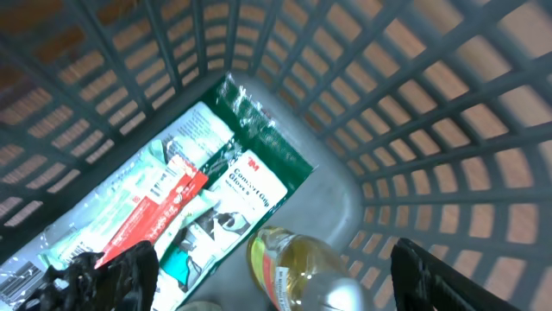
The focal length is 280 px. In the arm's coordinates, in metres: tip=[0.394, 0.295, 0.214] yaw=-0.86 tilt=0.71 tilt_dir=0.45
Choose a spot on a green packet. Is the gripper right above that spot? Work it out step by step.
Green packet: pixel (260, 164)
Going straight down, the gripper lands at: (235, 232)
Error right in the picture: about 0.022 m
Error up in the picture: about 0.067 m
Picture right, in the arm's axes = (cos(yaw), sin(yaw)) = (cos(-0.86), sin(-0.86)) = (0.652, -0.758)
Picture up, in the arm's axes = (-sin(yaw), cos(yaw)) = (0.758, 0.652)
Move = error right * picture right + error up * picture up = 0.022 * (0.652, -0.758) + 0.067 * (0.758, 0.652) = (0.065, 0.027) m
New position = tip + move = (0.394, 0.295) + (0.065, 0.027) = (0.459, 0.322) m
Length of the move = sqrt(0.065^2 + 0.027^2) = 0.070 m
Lined up (within 0.02 m)? 0.070 >= 0.02, so no
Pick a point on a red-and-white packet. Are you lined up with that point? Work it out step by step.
Red-and-white packet: pixel (147, 217)
Going straight down, the gripper lands at: (235, 232)
Error right in the picture: about -0.072 m
Error up in the picture: about 0.013 m
Picture right, in the arm's axes = (cos(yaw), sin(yaw)) = (cos(-0.86), sin(-0.86)) = (0.652, -0.758)
Picture up, in the arm's axes = (-sin(yaw), cos(yaw)) = (0.758, 0.652)
Move = error right * picture right + error up * picture up = -0.072 * (0.652, -0.758) + 0.013 * (0.758, 0.652) = (-0.037, 0.063) m
New position = tip + move = (0.394, 0.295) + (-0.037, 0.063) = (0.357, 0.358) m
Length of the move = sqrt((-0.037)^2 + 0.063^2) = 0.073 m
Lined up (within 0.02 m)? 0.073 >= 0.02, so no
